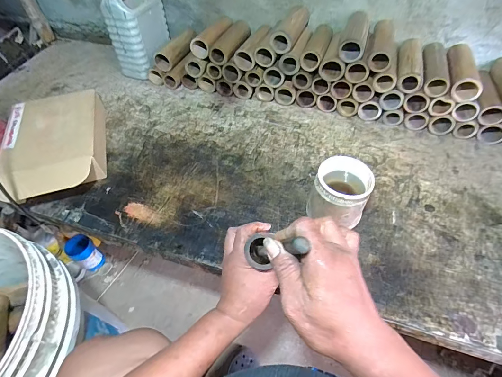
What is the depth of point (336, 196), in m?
0.530
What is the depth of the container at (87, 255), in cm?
112.9
